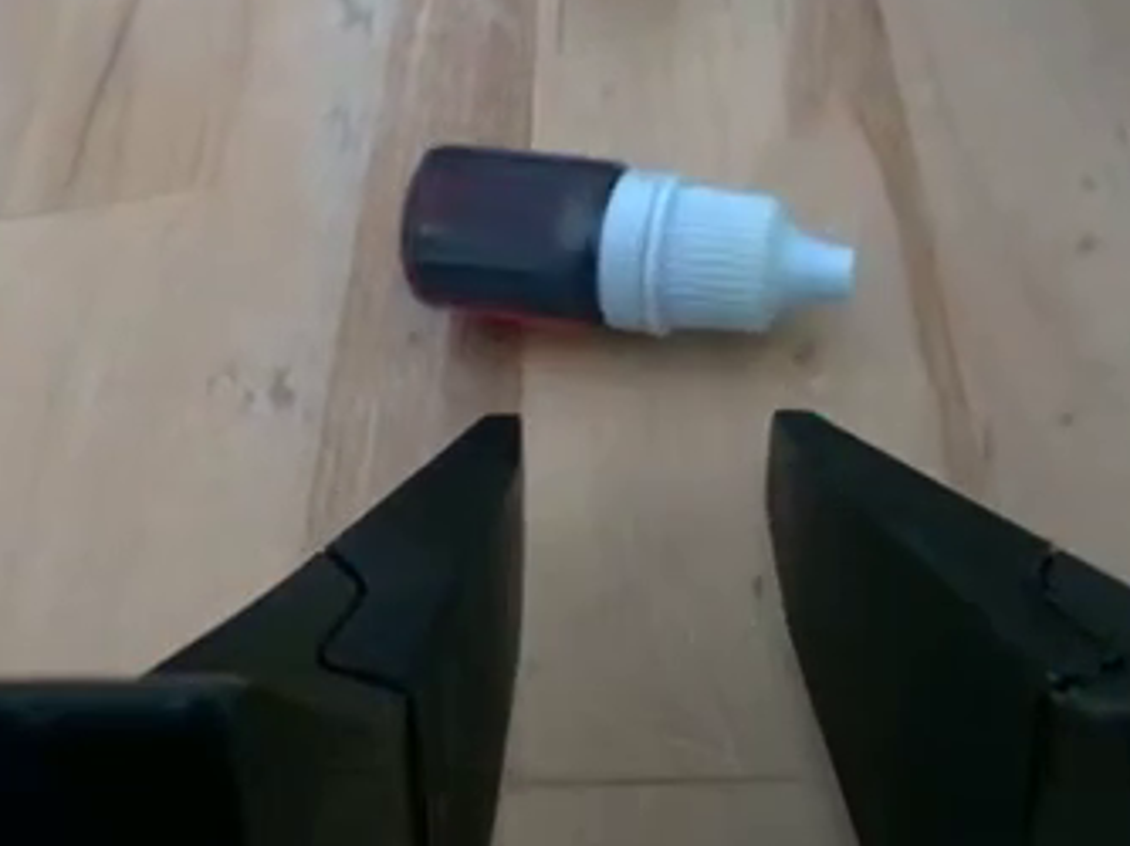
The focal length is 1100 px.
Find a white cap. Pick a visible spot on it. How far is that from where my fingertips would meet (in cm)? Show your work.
Where the fingertips would meet: at (643, 463), depth ≈ 10.9 cm
White cap: at (708, 262), depth ≈ 11.2 cm
Forward = object depth - fingertip depth = 11.2 - 10.9 = 0.3 cm
Right of the fingertips ≈ 0.7 cm
Down from the fingertips ≈ -2.0 cm
Total distance = √(forward² + right² + down²) = √(0.3² + 0.7² + (-2.0)²) = 2.1 cm
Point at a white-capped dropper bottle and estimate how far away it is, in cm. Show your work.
Pixel: (549, 241)
Opposite edges: (402, 223), (853, 272)
Size in pixels = √((853 - 402)² + (272 - 223)²) = 454 px
Actual size ≈ 5.0 cm
Distance = focal length × actual size / size in pixels = 1100 × 5.0 / 454 = 12.1 cm
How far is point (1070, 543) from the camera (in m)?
0.101
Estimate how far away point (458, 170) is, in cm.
12.7
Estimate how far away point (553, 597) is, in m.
0.111
